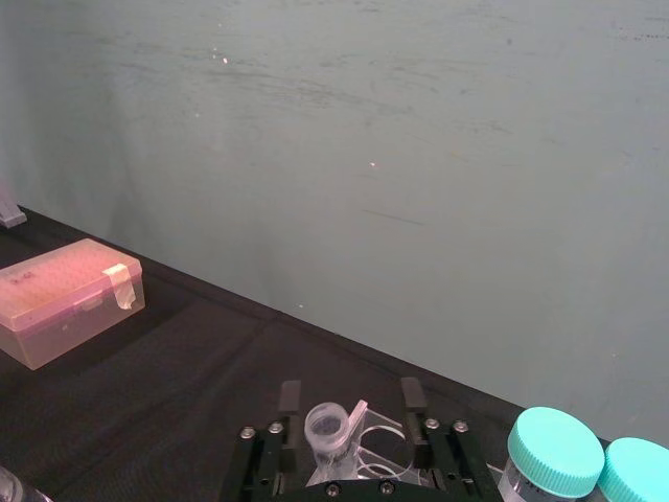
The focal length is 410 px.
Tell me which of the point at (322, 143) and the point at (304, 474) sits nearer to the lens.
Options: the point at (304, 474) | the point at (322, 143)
the point at (304, 474)

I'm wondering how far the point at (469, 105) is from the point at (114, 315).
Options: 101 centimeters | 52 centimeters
52 centimeters

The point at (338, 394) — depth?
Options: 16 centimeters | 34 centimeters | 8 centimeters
34 centimeters

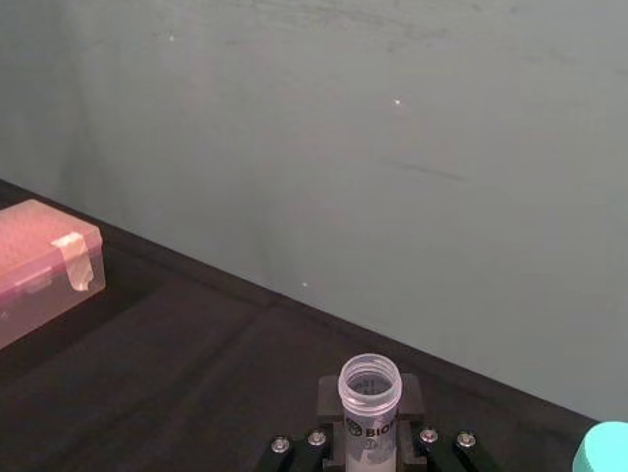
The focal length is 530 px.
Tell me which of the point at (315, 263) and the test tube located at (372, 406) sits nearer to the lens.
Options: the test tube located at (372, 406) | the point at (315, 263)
the test tube located at (372, 406)

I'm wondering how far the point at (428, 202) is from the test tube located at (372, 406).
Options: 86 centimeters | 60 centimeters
60 centimeters

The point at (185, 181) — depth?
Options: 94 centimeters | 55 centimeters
94 centimeters

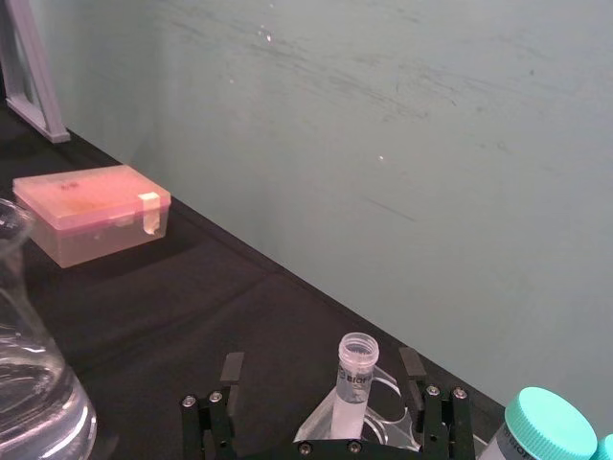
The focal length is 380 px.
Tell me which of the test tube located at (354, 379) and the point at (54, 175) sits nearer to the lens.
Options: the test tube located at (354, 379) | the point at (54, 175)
the test tube located at (354, 379)

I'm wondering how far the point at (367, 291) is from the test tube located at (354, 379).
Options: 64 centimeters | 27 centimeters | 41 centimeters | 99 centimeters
64 centimeters

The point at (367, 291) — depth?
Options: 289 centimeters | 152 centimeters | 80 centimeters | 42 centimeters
80 centimeters

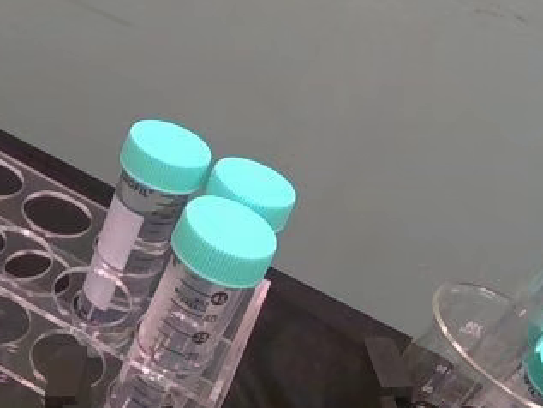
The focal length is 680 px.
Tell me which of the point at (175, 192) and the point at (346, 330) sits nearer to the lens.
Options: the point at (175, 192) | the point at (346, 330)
the point at (175, 192)

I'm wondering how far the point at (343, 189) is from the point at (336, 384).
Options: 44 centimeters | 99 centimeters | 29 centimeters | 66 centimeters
44 centimeters

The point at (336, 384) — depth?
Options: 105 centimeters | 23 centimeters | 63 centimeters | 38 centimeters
38 centimeters

